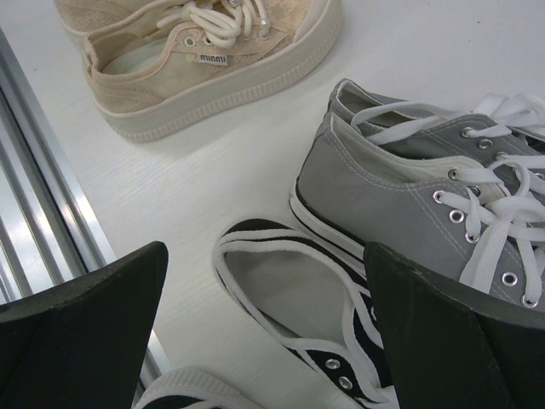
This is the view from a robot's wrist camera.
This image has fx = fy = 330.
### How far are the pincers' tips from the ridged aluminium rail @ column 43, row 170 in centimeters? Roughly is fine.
About 29 cm.

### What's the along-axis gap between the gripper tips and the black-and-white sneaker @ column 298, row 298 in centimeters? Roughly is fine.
About 4 cm.

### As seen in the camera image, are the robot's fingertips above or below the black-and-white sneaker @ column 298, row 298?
Above.

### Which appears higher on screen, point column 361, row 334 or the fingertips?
The fingertips.

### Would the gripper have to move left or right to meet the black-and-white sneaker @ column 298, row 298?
Right.

